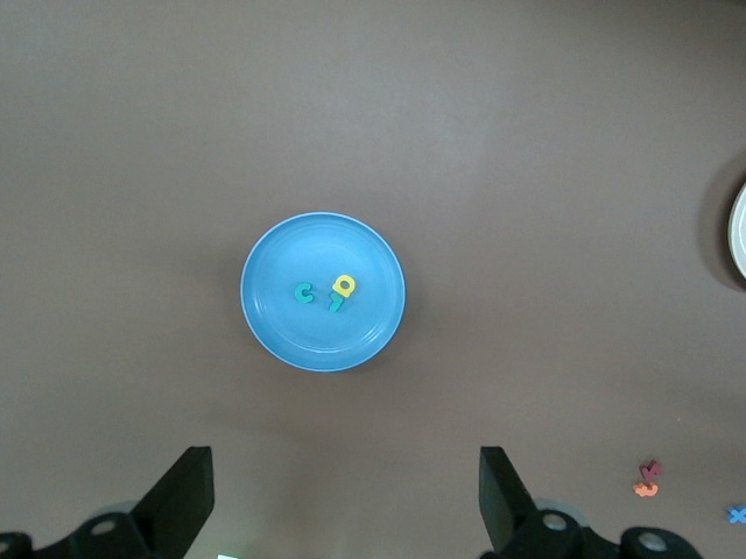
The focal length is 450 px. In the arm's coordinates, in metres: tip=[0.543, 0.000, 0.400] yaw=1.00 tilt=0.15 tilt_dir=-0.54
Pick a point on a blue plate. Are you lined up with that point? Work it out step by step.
Blue plate: pixel (268, 332)
Where the gripper would land: (366, 257)
Gap right in the picture ~ -0.125 m
Gap up in the picture ~ -0.091 m
Picture right, in the arm's axes = (cos(yaw), sin(yaw)) = (cos(1.00), sin(1.00)) = (0.540, 0.841)
Picture up, in the arm's axes = (-sin(yaw), cos(yaw)) = (-0.841, 0.540)
Move = gap right * picture right + gap up * picture up = -0.125 * (0.540, 0.841) + (-0.091) * (-0.841, 0.540) = (0.009, -0.154) m
Target = tip + move = (0.543, 0.000) + (0.009, -0.154) = (0.552, -0.154) m
Distance to move = sqrt(0.009**2 + (-0.154)**2) = 0.154 m
Lined up (within 0.02 m)? 0.154 >= 0.02, so no
